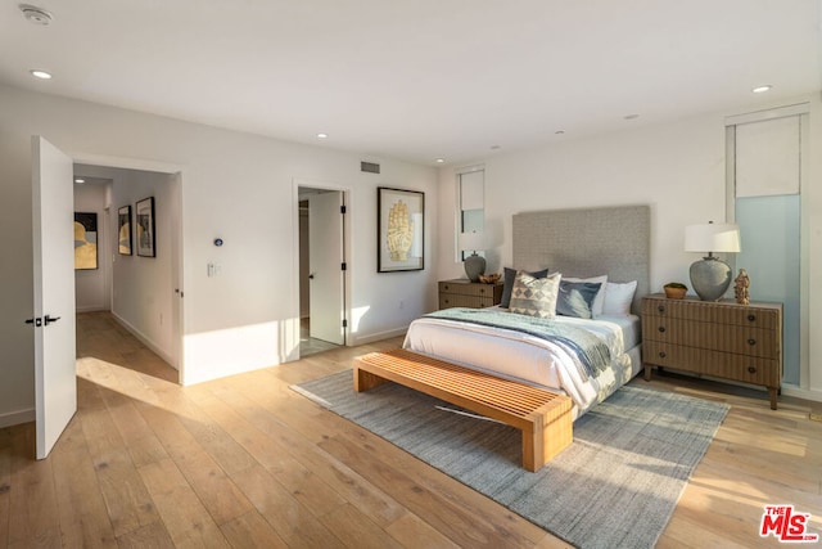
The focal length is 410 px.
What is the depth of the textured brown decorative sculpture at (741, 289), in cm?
345.7
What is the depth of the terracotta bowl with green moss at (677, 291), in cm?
381.1
